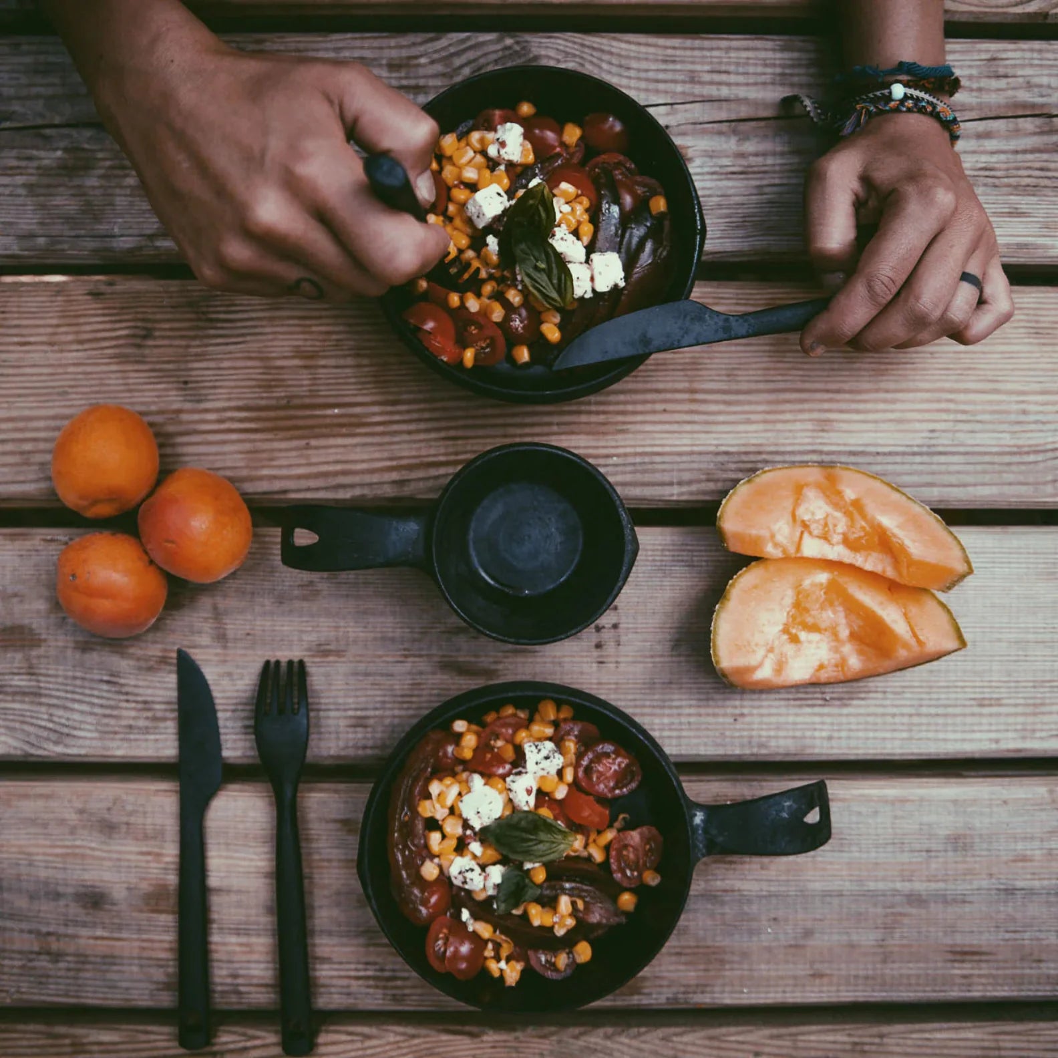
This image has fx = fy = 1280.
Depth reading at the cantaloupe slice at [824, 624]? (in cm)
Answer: 65.2 cm or so.
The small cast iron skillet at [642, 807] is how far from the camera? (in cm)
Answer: That's 66.2 cm.
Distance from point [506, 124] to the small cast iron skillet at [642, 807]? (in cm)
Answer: Roughly 34.9 cm in a straight line.
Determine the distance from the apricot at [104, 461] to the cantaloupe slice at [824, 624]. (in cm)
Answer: Roughly 36.8 cm in a straight line.
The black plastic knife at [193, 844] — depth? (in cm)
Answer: Around 66.5 cm.
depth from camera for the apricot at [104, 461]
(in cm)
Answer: It's about 62.1 cm away.
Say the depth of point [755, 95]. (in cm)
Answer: It's roughly 67.7 cm from the lens.
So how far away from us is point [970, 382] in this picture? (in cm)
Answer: Approximately 68.5 cm.
